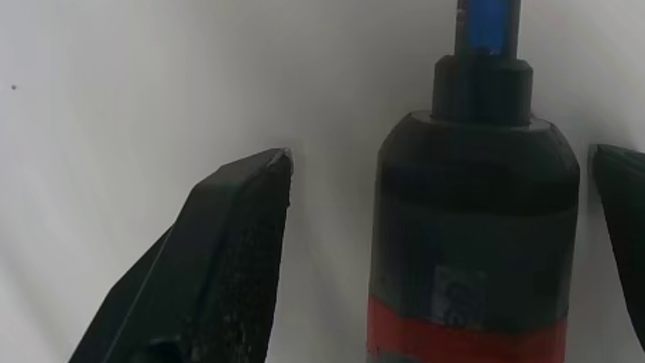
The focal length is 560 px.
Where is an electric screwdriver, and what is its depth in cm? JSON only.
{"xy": [472, 254], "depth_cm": 7.8}
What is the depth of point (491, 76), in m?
0.086
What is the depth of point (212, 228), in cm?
7.1
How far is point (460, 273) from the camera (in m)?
0.078
